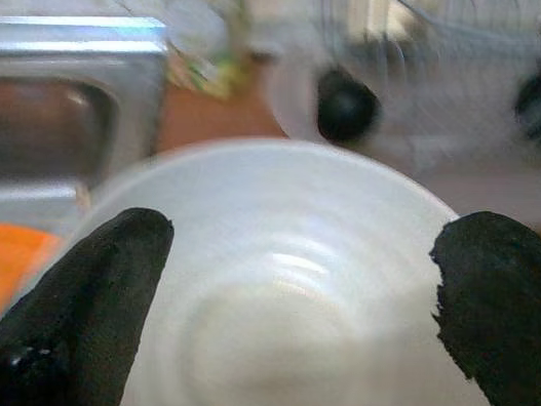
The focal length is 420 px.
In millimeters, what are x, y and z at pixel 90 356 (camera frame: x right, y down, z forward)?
(-28, 24, 66)

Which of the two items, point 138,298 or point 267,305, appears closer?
point 138,298

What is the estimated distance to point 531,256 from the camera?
0.244 ft

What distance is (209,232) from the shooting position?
206 millimetres

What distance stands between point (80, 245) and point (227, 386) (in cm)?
11.5

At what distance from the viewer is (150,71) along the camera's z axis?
0.422 m

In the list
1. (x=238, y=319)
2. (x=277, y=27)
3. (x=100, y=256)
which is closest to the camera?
(x=100, y=256)

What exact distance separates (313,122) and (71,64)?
0.873 feet

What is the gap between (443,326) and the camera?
0.096 meters

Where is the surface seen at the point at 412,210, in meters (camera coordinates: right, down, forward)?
(0.063, 0.003, 0.185)

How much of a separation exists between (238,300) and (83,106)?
0.969ft

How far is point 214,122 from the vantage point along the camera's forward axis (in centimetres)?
36.6

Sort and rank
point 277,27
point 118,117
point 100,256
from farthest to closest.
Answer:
point 277,27
point 118,117
point 100,256

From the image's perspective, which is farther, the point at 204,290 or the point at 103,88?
the point at 103,88

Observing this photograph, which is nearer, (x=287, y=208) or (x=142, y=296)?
(x=142, y=296)

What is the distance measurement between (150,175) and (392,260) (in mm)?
117

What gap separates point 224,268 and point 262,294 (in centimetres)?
2.4

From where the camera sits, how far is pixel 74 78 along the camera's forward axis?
398mm

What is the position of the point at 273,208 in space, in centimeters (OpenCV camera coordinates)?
(0.1, 0.3, 21.3)

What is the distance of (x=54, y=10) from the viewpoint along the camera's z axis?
17.78 inches

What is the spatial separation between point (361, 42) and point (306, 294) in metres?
0.282

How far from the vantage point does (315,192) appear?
0.209 metres

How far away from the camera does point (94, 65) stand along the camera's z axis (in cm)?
42.2
